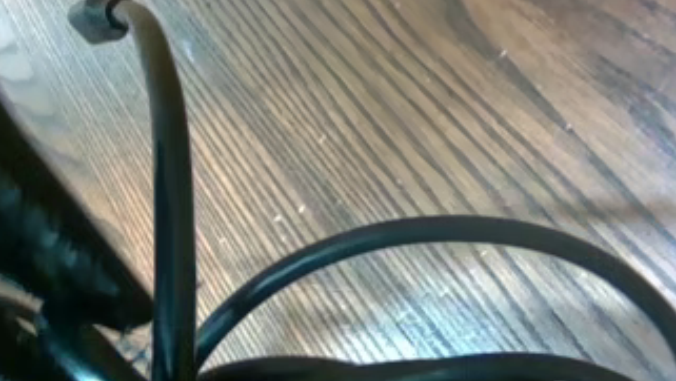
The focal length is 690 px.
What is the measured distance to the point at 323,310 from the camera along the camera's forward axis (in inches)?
8.28

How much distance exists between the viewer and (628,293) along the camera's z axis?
0.507 feet

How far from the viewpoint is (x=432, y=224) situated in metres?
0.178

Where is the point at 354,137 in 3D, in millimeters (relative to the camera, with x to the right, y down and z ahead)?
(4, -15, 204)

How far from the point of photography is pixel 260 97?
9.01 inches

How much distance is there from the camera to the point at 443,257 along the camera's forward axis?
0.610 feet

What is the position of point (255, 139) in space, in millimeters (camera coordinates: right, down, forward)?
(-28, -17, 229)

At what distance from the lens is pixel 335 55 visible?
0.209 metres

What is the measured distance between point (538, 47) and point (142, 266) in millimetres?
172

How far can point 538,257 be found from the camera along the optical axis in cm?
17.0

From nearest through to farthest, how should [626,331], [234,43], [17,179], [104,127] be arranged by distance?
[17,179] → [626,331] → [234,43] → [104,127]

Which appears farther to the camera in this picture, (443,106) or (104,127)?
(104,127)

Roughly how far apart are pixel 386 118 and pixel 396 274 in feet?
0.142

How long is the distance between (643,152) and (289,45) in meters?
0.108

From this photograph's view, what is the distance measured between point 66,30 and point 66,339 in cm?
26.9

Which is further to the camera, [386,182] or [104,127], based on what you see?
[104,127]

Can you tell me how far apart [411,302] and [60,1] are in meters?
0.229

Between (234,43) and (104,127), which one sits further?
(104,127)

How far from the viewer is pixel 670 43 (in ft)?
0.509

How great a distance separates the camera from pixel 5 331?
0.072 meters

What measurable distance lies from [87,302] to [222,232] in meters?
0.158

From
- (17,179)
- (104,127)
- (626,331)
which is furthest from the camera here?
(104,127)

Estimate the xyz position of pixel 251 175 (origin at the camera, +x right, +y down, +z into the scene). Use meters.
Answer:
(-0.030, -0.005, 0.231)
